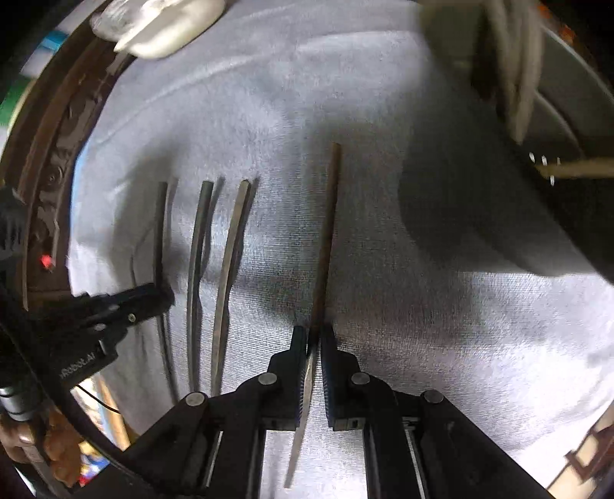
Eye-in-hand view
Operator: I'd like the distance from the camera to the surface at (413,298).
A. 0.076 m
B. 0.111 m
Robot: B
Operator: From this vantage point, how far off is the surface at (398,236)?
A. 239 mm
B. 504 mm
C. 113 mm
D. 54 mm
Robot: C
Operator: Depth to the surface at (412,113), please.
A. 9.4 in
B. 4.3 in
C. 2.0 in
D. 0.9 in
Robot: B
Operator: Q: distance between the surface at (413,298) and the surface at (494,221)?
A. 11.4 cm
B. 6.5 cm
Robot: B
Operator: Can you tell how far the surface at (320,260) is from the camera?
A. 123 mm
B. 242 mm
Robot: A
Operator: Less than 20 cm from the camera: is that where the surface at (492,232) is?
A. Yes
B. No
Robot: A
